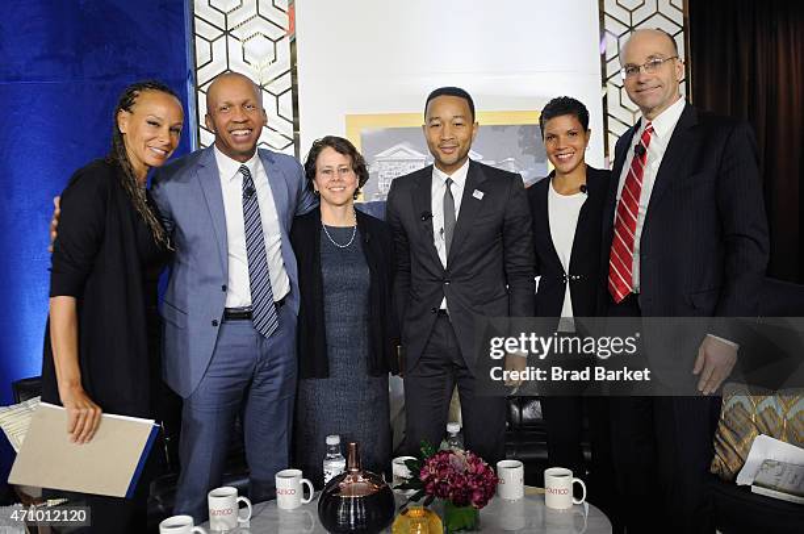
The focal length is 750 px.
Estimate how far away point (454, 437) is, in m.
2.54
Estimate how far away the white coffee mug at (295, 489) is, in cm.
223.8
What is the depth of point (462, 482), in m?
1.92
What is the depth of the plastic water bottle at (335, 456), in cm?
242.2
